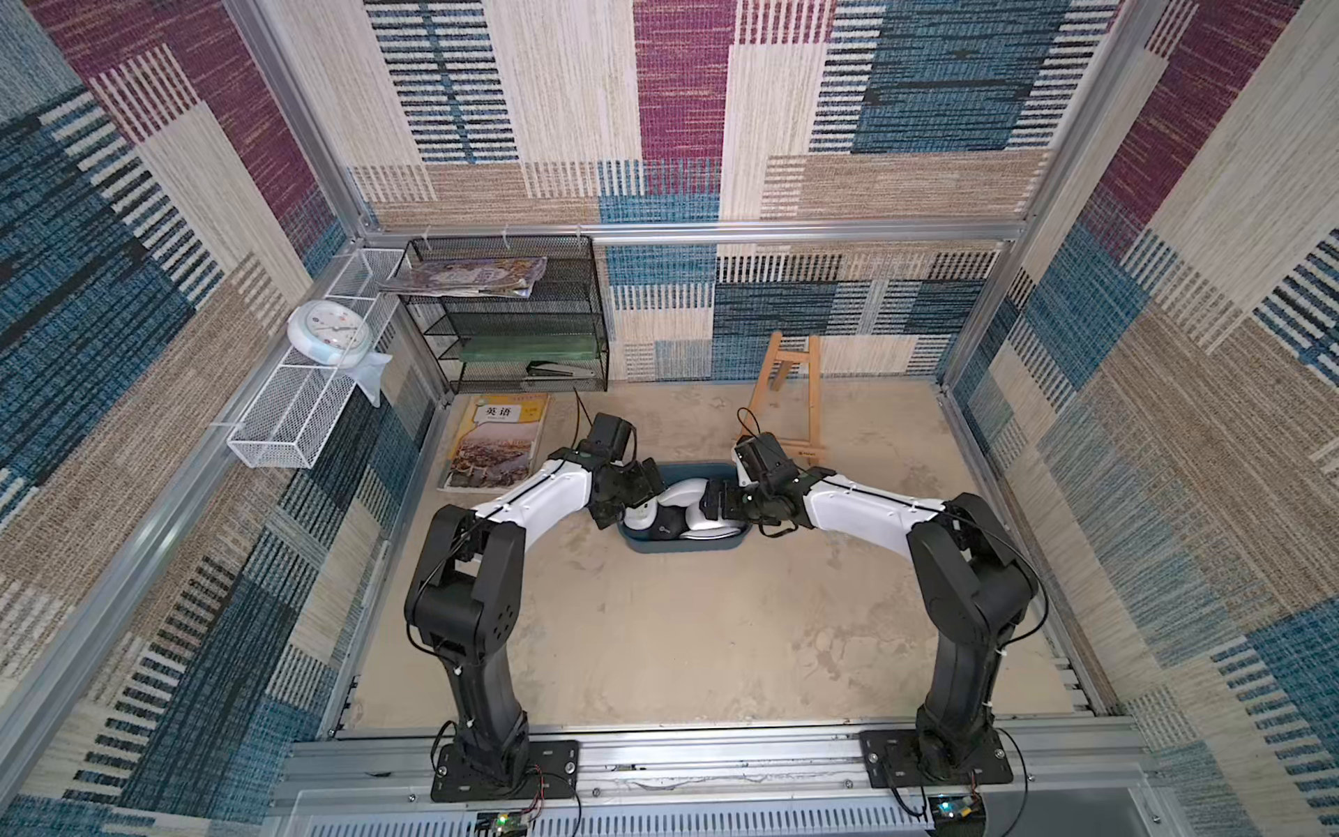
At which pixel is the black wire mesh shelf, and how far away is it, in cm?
(537, 341), 113.2 cm
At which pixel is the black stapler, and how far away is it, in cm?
(538, 367), 110.5 cm
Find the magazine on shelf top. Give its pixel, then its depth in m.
(454, 277), 0.884 m
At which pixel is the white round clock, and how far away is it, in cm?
(335, 334), 76.4 cm
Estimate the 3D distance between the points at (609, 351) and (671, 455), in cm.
27.6
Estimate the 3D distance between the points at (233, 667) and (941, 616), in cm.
85.1
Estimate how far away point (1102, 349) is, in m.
0.817
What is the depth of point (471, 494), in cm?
104.4
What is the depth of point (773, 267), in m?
1.045
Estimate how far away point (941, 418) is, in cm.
116.9
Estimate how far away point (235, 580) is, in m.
0.681
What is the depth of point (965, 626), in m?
0.503
